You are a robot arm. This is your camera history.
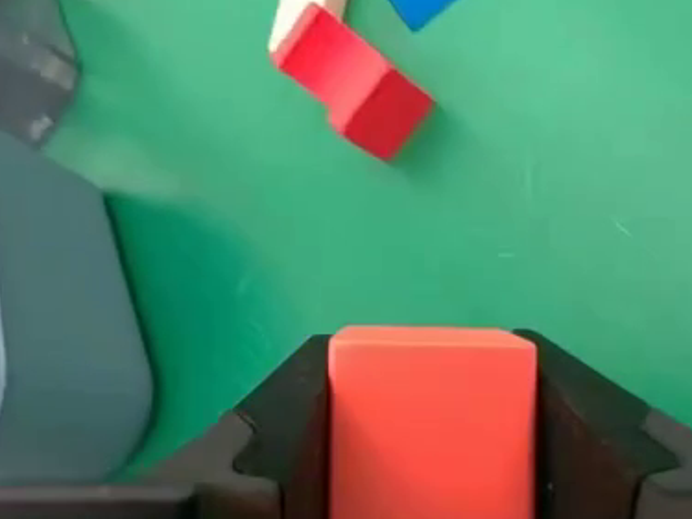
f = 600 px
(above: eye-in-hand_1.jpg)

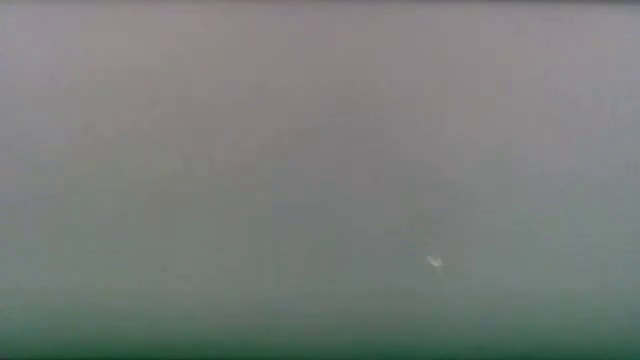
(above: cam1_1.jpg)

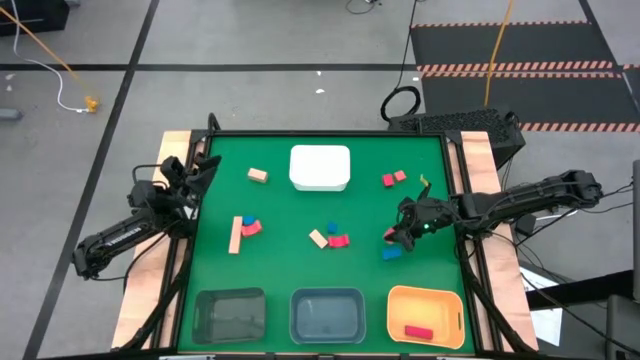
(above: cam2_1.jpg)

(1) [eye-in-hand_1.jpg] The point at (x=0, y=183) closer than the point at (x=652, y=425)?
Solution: No
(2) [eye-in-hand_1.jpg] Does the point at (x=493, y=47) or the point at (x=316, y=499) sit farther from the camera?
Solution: Looks like the point at (x=493, y=47).
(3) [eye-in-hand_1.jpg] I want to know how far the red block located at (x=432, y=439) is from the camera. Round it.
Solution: It's 8 centimetres away.
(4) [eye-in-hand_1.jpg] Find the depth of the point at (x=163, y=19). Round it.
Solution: Approximately 37 centimetres.
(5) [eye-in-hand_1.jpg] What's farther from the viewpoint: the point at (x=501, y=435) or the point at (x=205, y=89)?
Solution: I'd go with the point at (x=205, y=89).
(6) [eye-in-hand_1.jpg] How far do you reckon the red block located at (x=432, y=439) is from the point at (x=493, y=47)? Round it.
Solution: It's about 17 centimetres.
